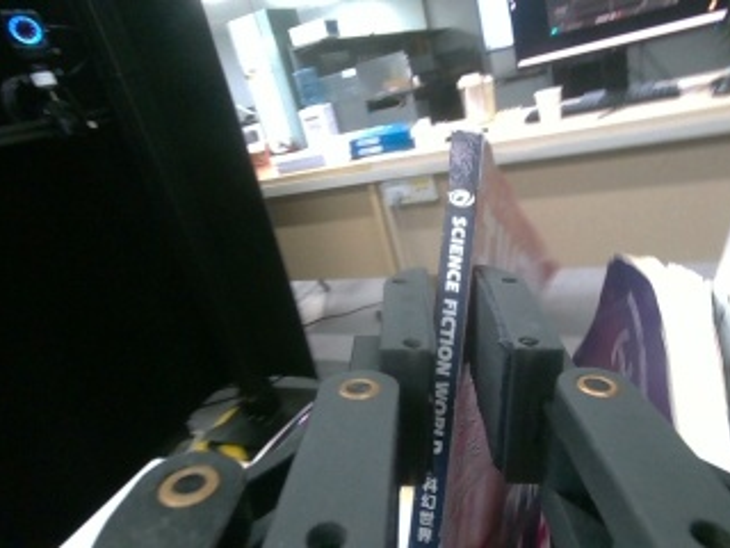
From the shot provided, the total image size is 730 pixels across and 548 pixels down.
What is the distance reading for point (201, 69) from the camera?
1295 mm

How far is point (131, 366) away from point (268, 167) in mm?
875

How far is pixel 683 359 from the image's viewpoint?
14.2 cm

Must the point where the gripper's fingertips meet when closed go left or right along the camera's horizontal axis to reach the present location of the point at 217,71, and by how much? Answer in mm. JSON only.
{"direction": "left", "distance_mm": 389}

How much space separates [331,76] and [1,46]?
156.54 inches

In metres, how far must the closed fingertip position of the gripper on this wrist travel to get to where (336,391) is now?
0.049

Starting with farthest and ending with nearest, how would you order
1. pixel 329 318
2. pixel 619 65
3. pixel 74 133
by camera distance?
pixel 329 318, pixel 619 65, pixel 74 133

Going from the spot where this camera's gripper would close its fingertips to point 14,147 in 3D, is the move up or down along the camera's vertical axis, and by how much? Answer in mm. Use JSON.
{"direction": "up", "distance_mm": 292}

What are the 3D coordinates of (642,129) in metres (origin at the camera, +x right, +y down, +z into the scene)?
(0.689, -0.361, 1.176)

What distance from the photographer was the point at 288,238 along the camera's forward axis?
73.63 inches

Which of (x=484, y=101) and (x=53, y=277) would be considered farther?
(x=484, y=101)

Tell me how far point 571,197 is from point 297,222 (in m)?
0.940

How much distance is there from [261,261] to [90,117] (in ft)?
1.818

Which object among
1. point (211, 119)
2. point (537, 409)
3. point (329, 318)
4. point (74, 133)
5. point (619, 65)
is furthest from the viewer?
point (329, 318)

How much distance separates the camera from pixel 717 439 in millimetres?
113

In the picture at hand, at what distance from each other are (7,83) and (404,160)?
3.217 feet

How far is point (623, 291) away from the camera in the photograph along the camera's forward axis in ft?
0.650

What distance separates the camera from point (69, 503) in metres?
1.320

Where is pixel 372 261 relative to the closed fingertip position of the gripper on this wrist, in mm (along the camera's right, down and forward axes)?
(14, -51, 1637)

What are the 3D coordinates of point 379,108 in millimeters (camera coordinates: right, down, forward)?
(155, -1622, 4871)

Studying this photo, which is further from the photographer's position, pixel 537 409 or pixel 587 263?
pixel 587 263

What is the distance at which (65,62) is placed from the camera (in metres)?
1.224

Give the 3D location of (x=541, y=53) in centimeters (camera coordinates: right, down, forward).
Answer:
(57.4, -71.5, 156.2)

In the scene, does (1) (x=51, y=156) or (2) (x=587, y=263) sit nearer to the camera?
(1) (x=51, y=156)

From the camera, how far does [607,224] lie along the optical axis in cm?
133.2

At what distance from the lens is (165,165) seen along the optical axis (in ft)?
4.509

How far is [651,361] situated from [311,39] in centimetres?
522.4
